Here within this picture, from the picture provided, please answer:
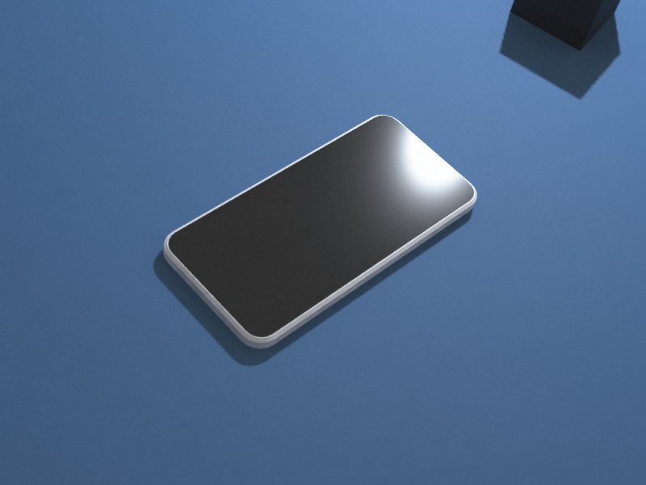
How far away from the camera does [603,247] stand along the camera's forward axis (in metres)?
0.553

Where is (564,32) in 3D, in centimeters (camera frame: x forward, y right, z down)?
(64.7, 14.7, -12.8)

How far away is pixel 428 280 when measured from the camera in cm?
52.2

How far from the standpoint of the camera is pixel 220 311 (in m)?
0.485

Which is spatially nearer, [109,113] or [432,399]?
[432,399]

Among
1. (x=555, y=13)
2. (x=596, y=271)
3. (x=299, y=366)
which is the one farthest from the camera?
(x=555, y=13)

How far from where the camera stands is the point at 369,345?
0.494 meters

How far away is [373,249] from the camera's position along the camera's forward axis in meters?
0.518

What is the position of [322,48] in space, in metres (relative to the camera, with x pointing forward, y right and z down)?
(0.614, 0.000, -0.112)

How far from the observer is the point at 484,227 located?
54.9 centimetres

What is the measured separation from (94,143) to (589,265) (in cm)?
26.2

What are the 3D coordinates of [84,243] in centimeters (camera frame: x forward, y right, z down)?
(50.4, -11.4, 0.1)

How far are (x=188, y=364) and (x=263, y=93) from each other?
0.585 feet

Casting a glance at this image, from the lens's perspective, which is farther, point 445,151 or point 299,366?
point 445,151

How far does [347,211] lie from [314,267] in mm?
40

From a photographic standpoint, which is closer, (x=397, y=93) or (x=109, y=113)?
(x=109, y=113)

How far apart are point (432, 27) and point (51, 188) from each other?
0.255 metres

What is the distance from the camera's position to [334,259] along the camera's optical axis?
1.677ft

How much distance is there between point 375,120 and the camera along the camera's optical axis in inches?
22.55

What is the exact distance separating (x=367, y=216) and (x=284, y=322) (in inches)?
3.11

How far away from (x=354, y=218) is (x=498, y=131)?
11.7 cm

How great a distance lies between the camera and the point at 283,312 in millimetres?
488

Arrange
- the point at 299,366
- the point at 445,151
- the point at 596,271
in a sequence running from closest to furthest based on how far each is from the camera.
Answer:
1. the point at 299,366
2. the point at 596,271
3. the point at 445,151
